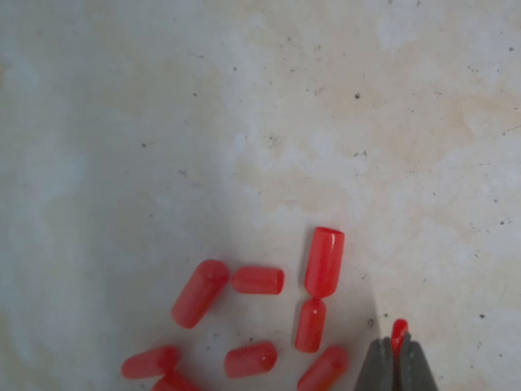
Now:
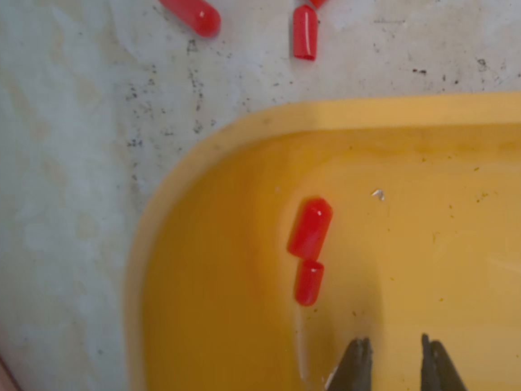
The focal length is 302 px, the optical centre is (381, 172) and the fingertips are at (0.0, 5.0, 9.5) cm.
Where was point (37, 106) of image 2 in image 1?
out of view
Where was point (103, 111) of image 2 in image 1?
out of view
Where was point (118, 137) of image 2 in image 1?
out of view
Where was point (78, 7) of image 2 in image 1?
[57, 386]
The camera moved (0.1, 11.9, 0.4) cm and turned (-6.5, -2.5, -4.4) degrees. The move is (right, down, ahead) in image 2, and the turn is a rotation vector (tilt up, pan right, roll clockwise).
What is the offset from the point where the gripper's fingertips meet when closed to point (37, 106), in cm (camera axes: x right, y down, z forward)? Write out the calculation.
Match in image 1: out of view, so can't triangulate
Estimated depth ≈ 13.3 cm
Right of the camera = (x − centre x) × depth / focal length = (37 − 381) × 13.3 / 302 = -15.1 cm
Down from the camera = (y − centre y) × depth / focal length = (106 − 172) × 13.3 / 302 = -2.9 cm
Offset = (right, down, depth) − fingertips = (-15.1, -2.9, 13.3) − (0.0, 5.0, 9.5) = (-15.1, -7.9, 3.8) cm
Is that point where the fingertips would close? no
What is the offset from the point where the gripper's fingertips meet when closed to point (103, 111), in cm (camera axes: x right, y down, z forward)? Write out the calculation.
Match in image 1: out of view, so can't triangulate
Estimated depth ≈ 13.0 cm
Right of the camera = (x − centre x) × depth / focal length = (103 − 381) × 13.0 / 302 = -12.0 cm
Down from the camera = (y − centre y) × depth / focal length = (111 − 172) × 13.0 / 302 = -2.6 cm
Offset = (right, down, depth) − fingertips = (-12.0, -2.6, 13.0) − (0.0, 5.0, 9.5) = (-12.0, -7.6, 3.5) cm
Is that point where the fingertips would close? no
